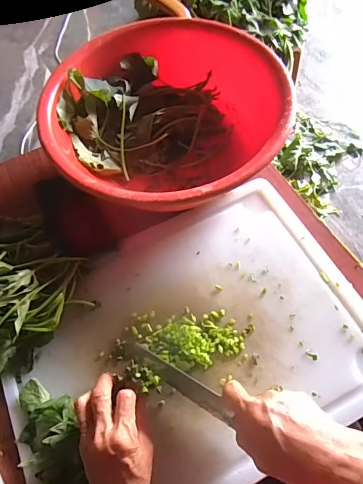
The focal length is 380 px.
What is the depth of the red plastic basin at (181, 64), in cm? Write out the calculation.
Edges: (35, 117), (294, 117)
Actual span: about 37.9 cm
Span in the image = 294 - 35 = 259 px
Distance = focal length * actual span / span in the image = 380 * 37.9 / 259 = 55.6 cm
